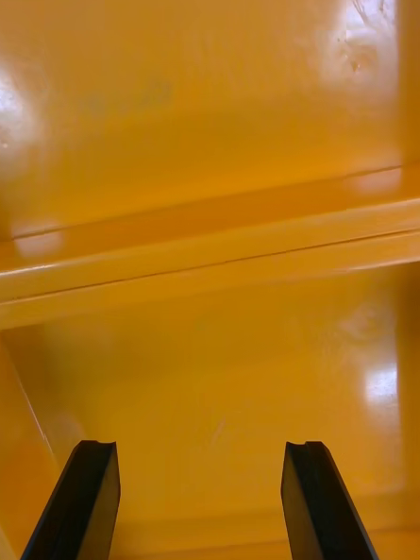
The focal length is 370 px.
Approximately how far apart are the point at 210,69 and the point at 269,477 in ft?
0.983

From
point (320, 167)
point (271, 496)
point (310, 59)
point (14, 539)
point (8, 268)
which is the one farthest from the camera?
point (271, 496)

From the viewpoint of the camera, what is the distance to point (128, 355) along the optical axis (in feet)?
0.870

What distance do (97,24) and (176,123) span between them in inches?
2.55

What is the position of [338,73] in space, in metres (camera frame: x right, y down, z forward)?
(0.071, -0.114, 0.202)

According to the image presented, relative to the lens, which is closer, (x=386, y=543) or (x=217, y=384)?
(x=217, y=384)

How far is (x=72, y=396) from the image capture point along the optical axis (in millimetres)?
278

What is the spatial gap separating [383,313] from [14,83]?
0.269 metres

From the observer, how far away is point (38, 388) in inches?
10.84

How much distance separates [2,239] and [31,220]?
0.95 inches

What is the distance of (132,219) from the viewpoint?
22.3cm

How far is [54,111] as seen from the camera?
0.683 feet

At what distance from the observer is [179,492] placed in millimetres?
312

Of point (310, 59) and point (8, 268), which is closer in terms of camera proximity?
point (8, 268)

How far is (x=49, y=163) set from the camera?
21.9 centimetres

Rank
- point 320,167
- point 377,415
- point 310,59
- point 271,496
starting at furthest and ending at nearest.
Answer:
point 271,496
point 377,415
point 320,167
point 310,59

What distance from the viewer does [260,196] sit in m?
0.218

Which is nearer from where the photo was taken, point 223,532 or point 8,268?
point 8,268

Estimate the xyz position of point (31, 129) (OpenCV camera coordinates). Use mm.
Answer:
(-104, -88, 212)

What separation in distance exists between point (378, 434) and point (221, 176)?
0.760ft

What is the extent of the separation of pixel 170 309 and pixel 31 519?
18.5cm

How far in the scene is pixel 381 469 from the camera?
305mm

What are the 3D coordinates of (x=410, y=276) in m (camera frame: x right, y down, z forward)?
(0.131, -0.003, 0.246)
